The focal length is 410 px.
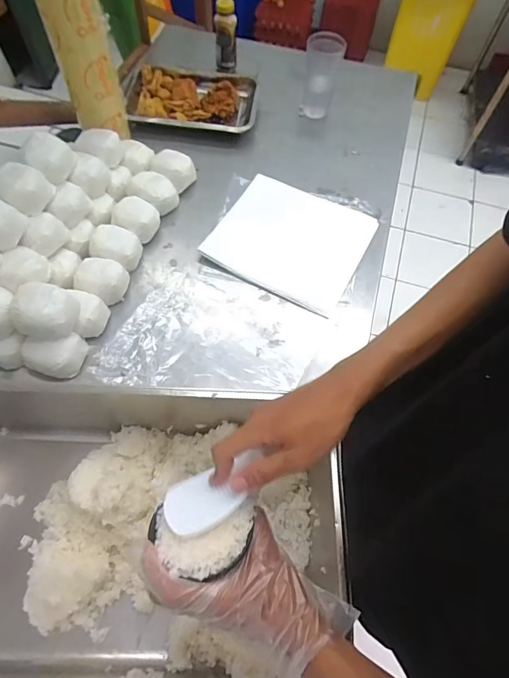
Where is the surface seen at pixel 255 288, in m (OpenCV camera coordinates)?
(0.002, -0.092, 0.735)

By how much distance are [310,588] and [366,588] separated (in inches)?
4.07

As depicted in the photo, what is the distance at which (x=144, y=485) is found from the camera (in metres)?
0.534

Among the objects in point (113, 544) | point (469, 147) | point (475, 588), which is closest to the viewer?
point (475, 588)

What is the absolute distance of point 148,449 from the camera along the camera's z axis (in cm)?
56.0

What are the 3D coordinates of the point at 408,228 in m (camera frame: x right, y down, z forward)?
(0.711, -0.508, 1.872)

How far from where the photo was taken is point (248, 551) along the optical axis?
35.5 centimetres

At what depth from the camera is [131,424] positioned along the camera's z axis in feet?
1.872

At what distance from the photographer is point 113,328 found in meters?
0.692

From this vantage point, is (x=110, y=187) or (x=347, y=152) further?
(x=347, y=152)

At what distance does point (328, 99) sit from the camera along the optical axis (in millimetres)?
953

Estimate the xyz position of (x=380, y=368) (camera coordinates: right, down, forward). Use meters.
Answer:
(0.106, 0.025, 0.343)

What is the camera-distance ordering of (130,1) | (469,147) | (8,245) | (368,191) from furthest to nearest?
(469,147), (130,1), (368,191), (8,245)

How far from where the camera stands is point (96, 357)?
2.127 ft

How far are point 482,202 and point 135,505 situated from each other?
2082 millimetres

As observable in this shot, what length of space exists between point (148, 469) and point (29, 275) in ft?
1.152

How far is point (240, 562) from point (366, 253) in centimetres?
59.6

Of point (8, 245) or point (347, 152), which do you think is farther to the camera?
point (347, 152)

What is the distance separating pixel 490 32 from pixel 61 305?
8.338 ft

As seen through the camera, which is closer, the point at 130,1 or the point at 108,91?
the point at 108,91

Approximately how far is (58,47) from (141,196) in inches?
11.05

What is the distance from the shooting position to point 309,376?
2.152ft

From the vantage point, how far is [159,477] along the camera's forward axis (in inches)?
20.85
